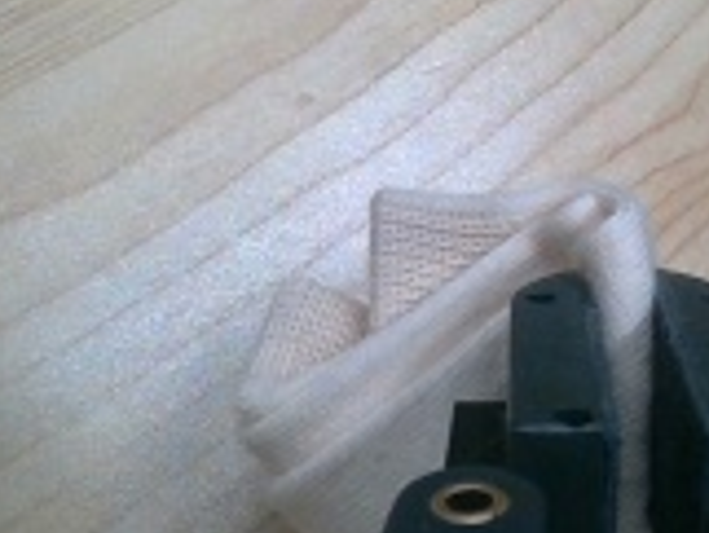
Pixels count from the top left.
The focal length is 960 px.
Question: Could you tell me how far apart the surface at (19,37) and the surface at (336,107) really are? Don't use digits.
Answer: five centimetres

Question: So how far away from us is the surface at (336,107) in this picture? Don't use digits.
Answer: fifteen centimetres

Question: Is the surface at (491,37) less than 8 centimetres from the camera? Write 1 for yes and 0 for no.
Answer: 0

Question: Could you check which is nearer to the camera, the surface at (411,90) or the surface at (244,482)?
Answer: the surface at (244,482)

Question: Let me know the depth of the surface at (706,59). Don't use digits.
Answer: seventeen centimetres

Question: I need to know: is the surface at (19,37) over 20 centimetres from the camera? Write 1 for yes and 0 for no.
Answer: 0

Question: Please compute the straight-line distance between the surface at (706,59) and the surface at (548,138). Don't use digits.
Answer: four centimetres

